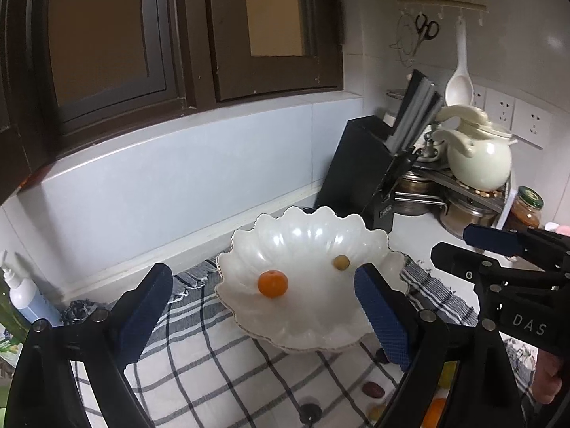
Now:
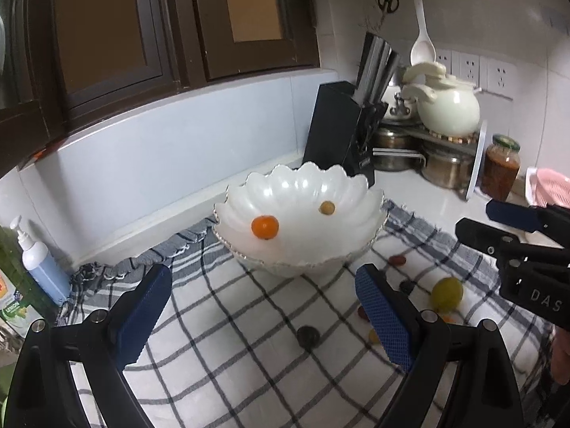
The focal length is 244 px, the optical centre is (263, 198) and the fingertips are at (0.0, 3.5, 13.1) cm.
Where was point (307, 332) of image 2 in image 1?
[310, 410]
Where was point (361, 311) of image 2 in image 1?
[365, 387]
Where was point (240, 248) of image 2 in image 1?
[244, 306]
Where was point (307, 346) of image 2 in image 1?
[307, 420]
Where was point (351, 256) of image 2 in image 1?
[365, 335]
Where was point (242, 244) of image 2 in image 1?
[246, 301]
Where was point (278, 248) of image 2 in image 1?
[286, 309]
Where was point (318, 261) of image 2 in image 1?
[327, 328]
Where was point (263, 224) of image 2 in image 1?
[271, 283]
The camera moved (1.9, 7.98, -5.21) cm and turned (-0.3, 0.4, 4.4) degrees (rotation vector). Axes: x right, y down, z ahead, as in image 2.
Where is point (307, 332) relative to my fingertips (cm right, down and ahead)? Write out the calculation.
In image 1: (310, 410)
Lens distortion: too large to triangulate
Depth ≈ 24.6 cm
Right of the camera ≈ 5.1 cm
Down from the camera ≈ 15.3 cm
Offset = (right, down, depth) - fingertips = (5.1, 15.3, 24.6) - (0.0, 3.5, 13.1) = (5.1, 11.8, 11.5) cm
Would the fingertips close on that exact spot? no
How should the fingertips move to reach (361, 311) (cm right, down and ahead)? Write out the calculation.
In image 1: (365, 387)
Lens distortion: too large to triangulate
Depth ≈ 26.6 cm
Right of the camera ≈ 12.4 cm
Down from the camera ≈ 14.2 cm
Offset = (right, down, depth) - fingertips = (12.4, 14.2, 26.6) - (0.0, 3.5, 13.1) = (12.4, 10.7, 13.5) cm
Would the fingertips close on that exact spot? no
